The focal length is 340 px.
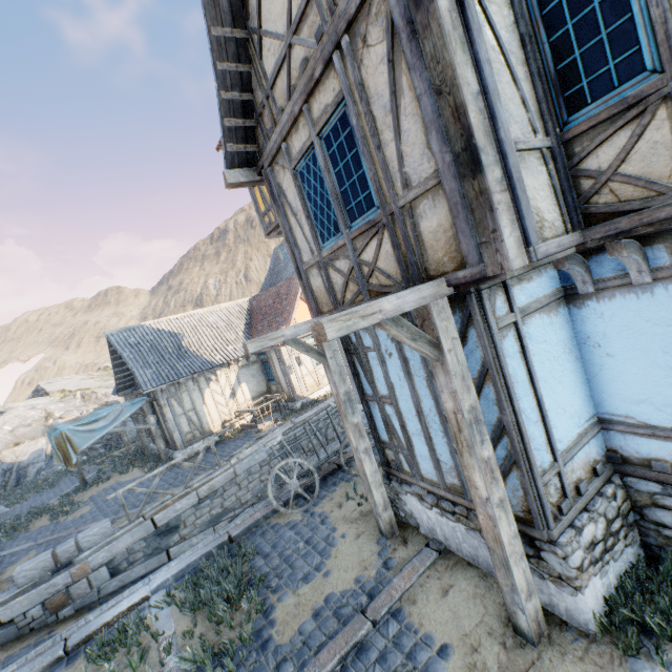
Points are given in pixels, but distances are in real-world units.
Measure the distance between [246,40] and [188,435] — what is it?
47.4ft

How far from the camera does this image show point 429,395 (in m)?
4.60

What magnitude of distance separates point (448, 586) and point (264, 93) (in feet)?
25.6

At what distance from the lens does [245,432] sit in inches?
623

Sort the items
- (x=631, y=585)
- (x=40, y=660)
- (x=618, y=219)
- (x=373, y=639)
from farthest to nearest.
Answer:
(x=40, y=660) → (x=373, y=639) → (x=631, y=585) → (x=618, y=219)

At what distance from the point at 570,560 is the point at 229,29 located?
8173 mm

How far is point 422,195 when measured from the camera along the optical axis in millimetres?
3408

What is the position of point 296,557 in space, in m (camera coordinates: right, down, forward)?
(-0.74, 4.14, 6.29)

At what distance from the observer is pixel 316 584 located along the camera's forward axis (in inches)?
217

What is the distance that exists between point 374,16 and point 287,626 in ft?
24.9

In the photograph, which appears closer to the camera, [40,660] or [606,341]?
[606,341]

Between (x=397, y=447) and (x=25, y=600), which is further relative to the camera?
(x=25, y=600)

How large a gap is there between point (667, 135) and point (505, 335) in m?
2.03

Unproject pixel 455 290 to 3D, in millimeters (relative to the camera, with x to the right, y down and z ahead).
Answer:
(1234, -473, 3480)

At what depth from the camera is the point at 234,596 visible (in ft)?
18.6

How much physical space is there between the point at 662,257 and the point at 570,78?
196 centimetres

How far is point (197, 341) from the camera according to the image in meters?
16.9

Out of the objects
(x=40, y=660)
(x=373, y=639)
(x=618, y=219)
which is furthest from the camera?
(x=40, y=660)

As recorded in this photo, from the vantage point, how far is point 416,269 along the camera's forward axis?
3746mm

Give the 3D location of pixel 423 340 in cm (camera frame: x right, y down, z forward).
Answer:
(87, 5, 333)

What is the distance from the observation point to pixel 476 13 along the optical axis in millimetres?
2834

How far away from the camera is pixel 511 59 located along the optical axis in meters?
3.10
